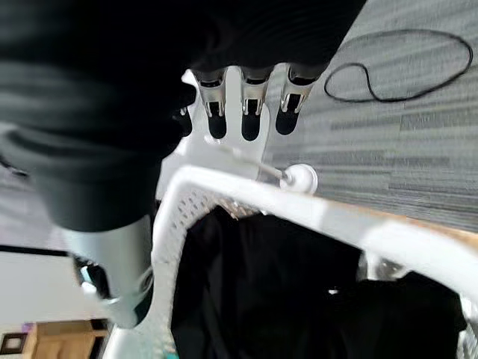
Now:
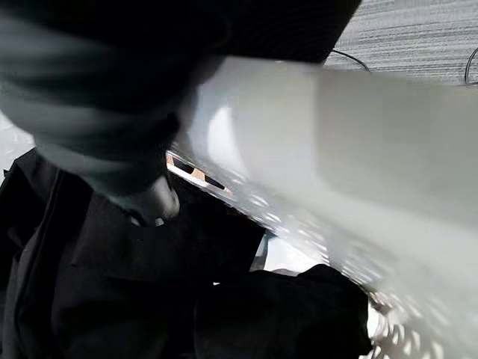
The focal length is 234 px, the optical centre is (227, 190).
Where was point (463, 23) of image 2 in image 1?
out of view
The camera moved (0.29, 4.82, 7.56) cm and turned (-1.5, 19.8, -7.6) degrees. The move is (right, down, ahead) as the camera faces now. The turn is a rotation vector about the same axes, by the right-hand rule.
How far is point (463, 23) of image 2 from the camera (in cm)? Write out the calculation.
In image 1: out of view, so can't triangulate
Estimated depth ~ 50.1 cm
